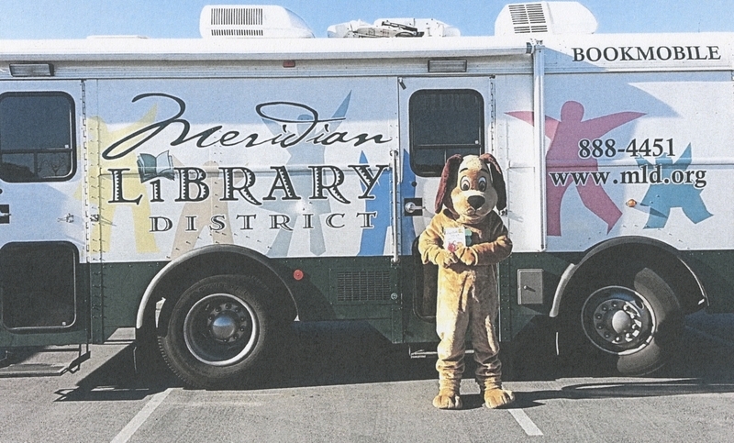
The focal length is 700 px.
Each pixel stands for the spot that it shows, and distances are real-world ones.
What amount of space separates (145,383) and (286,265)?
1.67m

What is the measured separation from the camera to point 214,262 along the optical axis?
5.67m

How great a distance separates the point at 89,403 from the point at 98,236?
1321mm

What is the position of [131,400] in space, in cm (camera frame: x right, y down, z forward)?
(-187, 142, 556)

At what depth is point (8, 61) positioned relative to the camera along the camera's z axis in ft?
18.0

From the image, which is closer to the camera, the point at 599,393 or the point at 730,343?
the point at 599,393

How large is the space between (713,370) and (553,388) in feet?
5.43

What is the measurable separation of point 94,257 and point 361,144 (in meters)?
2.32

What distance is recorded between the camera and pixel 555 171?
225 inches

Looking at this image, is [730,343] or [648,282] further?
[730,343]

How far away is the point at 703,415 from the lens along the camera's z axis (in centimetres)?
504

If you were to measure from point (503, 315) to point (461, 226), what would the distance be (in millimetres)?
965

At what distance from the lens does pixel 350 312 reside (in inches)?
226

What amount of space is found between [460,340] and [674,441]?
1577 millimetres

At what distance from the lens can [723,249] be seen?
5.75 m

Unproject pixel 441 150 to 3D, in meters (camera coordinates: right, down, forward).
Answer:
(0.61, -0.58, 5.71)

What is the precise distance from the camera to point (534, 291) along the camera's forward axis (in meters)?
5.70

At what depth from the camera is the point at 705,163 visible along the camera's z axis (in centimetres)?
574

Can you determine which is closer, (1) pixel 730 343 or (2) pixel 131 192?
(2) pixel 131 192

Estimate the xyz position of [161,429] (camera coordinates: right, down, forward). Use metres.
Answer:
(-1.44, 1.46, 4.89)

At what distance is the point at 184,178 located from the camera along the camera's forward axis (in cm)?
560
